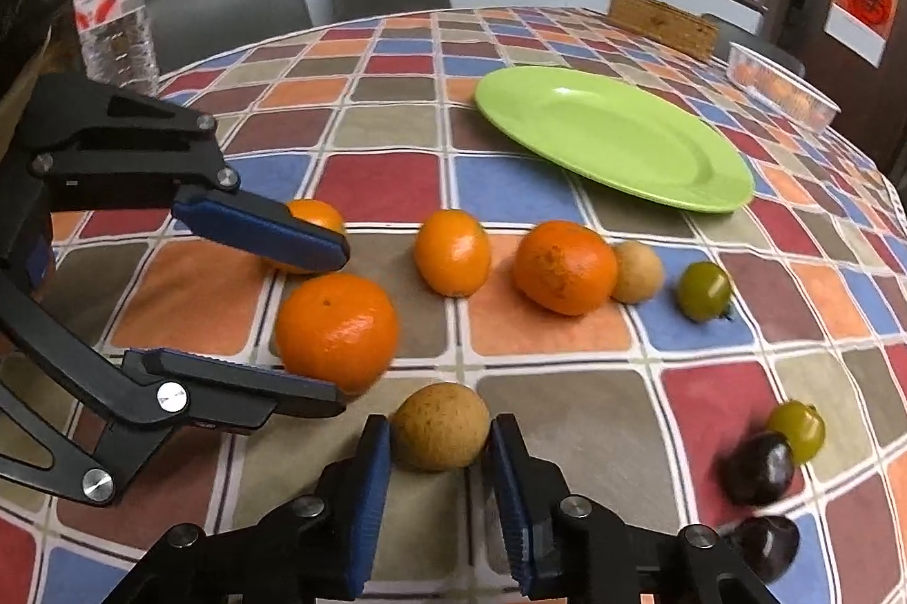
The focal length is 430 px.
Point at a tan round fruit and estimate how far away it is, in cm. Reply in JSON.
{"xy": [440, 429], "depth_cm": 10.5}
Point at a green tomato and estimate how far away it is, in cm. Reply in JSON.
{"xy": [704, 292], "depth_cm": 16.1}
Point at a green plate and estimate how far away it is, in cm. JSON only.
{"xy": [593, 124], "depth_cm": 29.2}
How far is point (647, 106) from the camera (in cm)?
32.0
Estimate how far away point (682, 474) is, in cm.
12.5
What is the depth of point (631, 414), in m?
0.14
